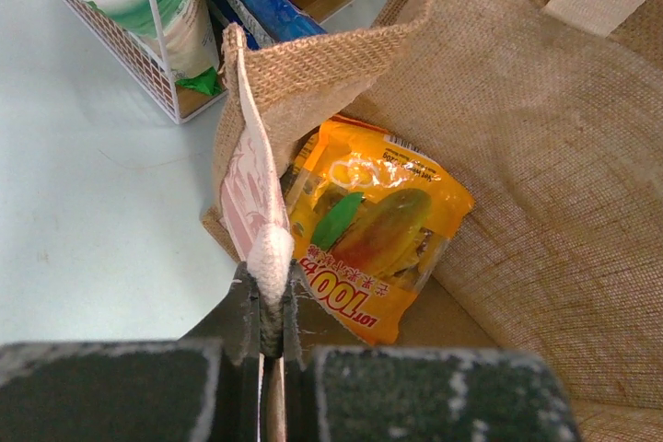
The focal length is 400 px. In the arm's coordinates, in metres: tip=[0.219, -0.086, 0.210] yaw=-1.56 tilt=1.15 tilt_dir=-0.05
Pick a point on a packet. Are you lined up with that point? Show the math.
Packet: at (378, 206)
Where the gripper would land if lowered straight down: (275, 272)
Offset right in the picture ≈ 0.091 m
Offset up in the picture ≈ 0.068 m
Picture right, in the arm's axes = (cos(yaw), sin(yaw)) = (cos(-1.56), sin(-1.56)) = (0.011, -1.000)
Picture up, in the arm's axes = (-sin(yaw), cos(yaw)) = (1.000, 0.011)
Move = offset right × picture right + offset up × picture up = 0.091 × (0.011, -1.000) + 0.068 × (1.000, 0.011) = (0.069, -0.090) m
Goal = tip + move = (0.219, -0.086) + (0.069, -0.090) = (0.288, -0.176) m
Length of the move = √(0.069² + (-0.090)²) = 0.113 m
Lined up (within 0.02 m)? 0.113 ≥ 0.02, so no
